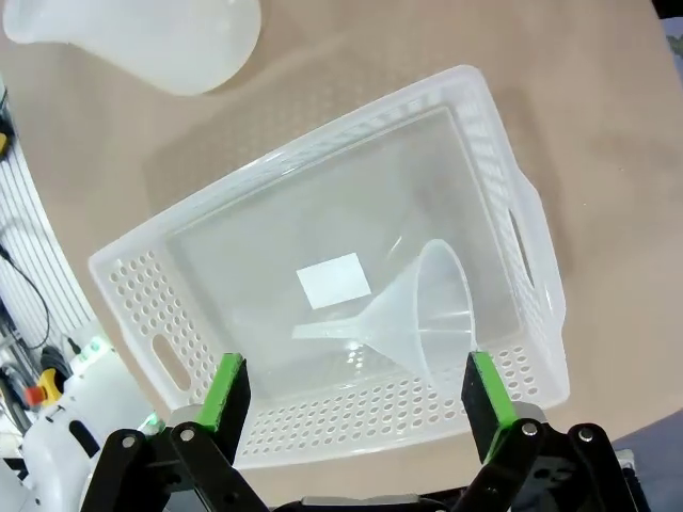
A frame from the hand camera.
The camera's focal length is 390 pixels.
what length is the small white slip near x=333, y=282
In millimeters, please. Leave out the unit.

51

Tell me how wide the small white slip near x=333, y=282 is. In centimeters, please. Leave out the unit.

3.5

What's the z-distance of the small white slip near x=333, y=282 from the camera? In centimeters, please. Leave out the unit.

30.0

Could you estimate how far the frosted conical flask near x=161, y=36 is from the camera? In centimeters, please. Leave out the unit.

24.8

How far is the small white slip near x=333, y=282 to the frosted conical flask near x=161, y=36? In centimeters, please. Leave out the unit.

24.6

